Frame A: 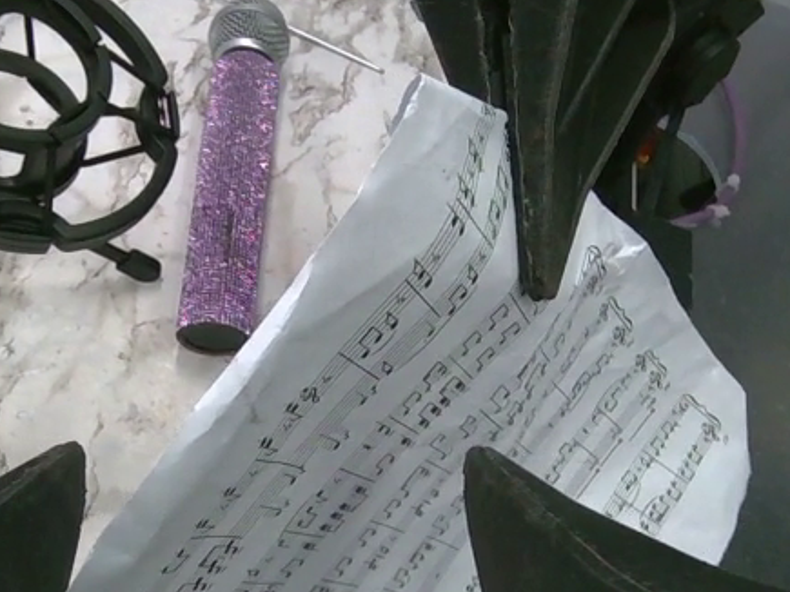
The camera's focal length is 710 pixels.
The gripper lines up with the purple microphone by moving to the left.
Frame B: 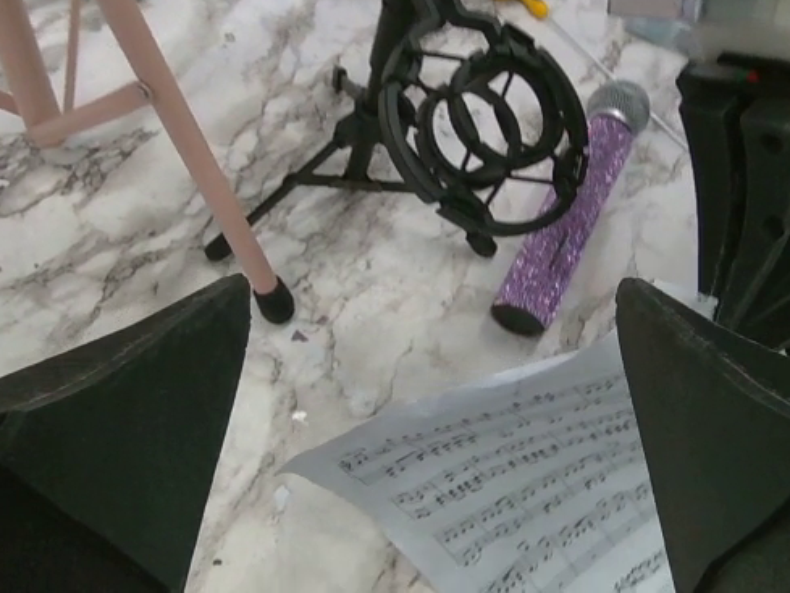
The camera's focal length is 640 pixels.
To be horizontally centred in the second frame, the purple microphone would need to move left.
